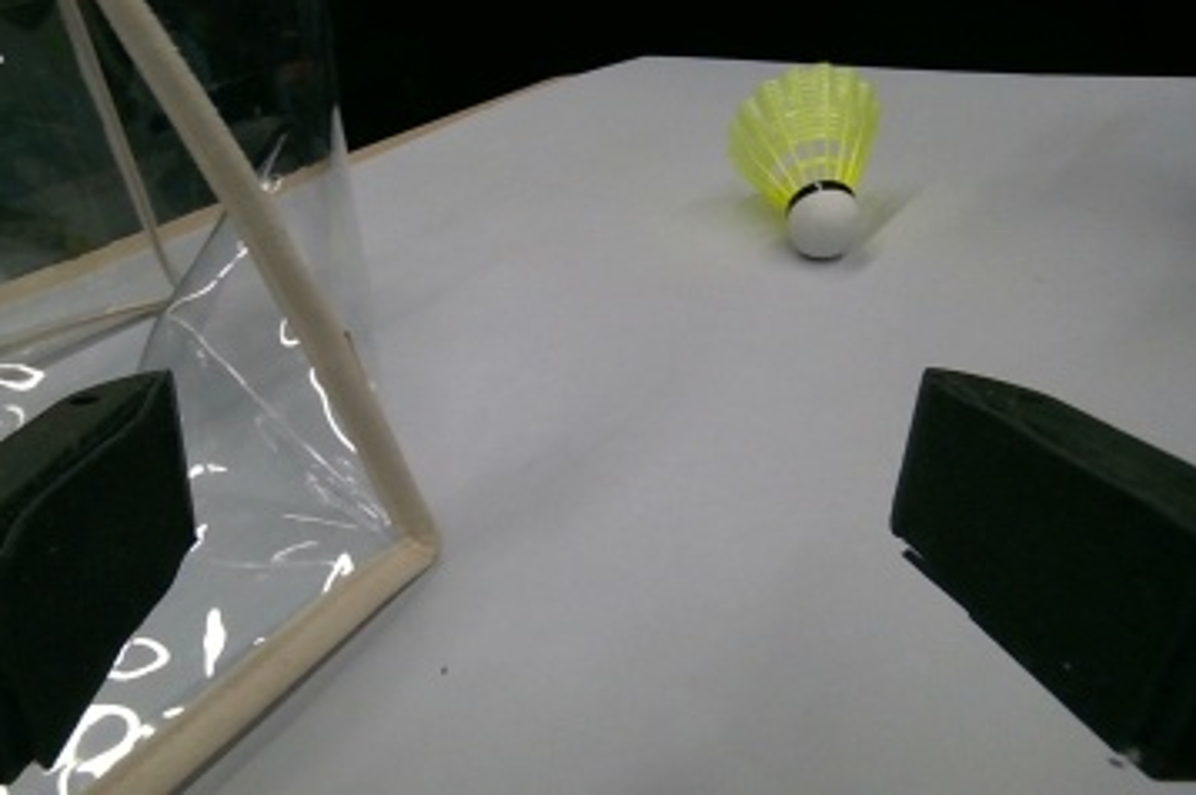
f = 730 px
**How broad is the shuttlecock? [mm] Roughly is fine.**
58

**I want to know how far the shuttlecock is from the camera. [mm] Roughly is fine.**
303

